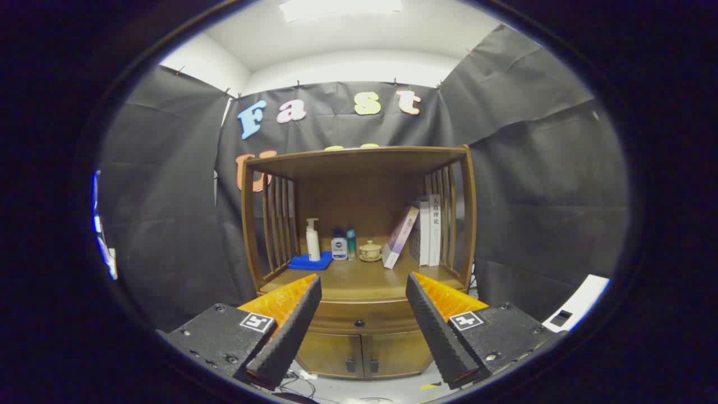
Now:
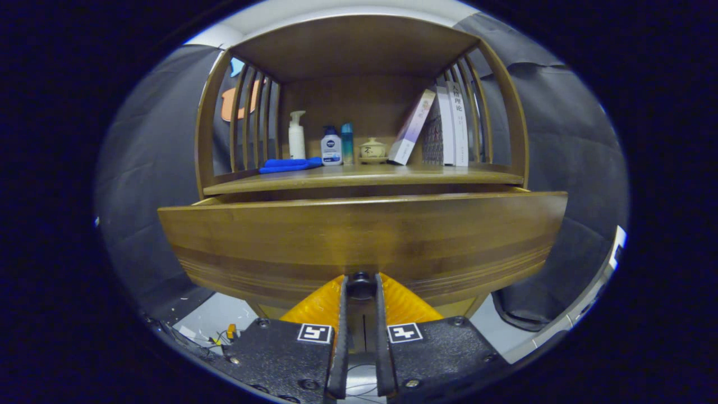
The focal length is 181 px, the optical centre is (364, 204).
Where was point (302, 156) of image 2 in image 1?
[317, 255]
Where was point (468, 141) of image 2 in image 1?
[440, 246]
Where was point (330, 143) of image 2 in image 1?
[338, 244]
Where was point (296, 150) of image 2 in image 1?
[313, 250]
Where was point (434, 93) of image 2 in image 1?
[417, 210]
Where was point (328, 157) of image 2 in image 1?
[337, 254]
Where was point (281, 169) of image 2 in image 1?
[304, 267]
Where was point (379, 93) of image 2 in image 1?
[376, 196]
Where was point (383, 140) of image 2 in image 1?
[378, 240]
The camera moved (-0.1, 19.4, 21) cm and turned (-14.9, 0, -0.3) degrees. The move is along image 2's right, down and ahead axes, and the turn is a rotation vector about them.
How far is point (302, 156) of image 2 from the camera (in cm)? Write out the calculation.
Match in image 1: (317, 255)
Lens distortion: too large to triangulate
Depth by eye ~ 47.5 cm
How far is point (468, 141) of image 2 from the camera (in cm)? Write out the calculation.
Match in image 1: (440, 246)
Lens distortion: too large to triangulate
Depth by eye ~ 36.6 cm
